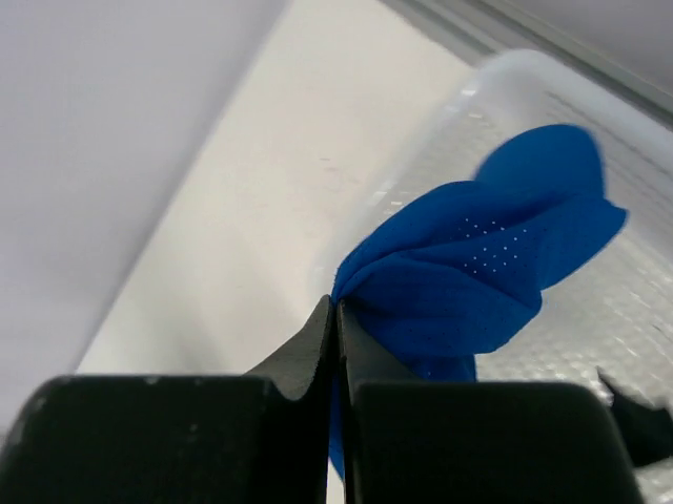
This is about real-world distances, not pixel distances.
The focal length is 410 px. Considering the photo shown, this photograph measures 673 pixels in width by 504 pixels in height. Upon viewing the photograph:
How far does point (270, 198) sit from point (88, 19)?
288 mm

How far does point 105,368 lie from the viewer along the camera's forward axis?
81.2cm

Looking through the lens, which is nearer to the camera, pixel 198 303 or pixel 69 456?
pixel 69 456

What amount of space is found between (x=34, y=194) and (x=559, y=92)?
639 mm

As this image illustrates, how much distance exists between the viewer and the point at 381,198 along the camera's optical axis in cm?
45.4

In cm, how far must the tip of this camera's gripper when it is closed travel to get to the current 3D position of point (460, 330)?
4.8

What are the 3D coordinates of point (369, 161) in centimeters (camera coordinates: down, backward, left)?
(-10.8, -47.8, -3.3)

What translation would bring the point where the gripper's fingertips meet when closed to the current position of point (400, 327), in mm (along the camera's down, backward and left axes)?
(10, 0, -23)

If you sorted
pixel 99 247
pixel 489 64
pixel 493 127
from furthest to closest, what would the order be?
pixel 99 247, pixel 493 127, pixel 489 64

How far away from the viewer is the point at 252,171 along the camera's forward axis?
0.589 meters

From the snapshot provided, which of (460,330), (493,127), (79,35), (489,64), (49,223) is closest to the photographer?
(460,330)

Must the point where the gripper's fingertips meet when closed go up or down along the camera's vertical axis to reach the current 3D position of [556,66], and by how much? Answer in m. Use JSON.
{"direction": "up", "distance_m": 0.144}

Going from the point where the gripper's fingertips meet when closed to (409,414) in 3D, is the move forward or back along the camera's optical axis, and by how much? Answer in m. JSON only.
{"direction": "back", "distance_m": 0.116}

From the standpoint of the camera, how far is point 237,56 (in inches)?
23.36

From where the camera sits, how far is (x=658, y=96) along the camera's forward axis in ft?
1.045

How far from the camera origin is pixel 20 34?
435 millimetres

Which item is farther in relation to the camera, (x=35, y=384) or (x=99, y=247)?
(x=35, y=384)

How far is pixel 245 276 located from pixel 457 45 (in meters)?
0.395

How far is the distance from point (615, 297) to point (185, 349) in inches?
23.27

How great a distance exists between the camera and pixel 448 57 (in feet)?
1.408

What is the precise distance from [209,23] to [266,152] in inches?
7.16

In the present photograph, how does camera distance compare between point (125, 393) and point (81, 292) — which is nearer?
point (125, 393)

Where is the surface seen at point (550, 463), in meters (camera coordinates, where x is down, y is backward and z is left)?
(0.016, -0.031, -0.016)

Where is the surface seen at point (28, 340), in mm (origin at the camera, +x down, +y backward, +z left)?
(157, -737, 567)

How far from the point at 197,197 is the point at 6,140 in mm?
247

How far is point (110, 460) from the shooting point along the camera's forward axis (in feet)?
0.102

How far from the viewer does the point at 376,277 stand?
145 millimetres
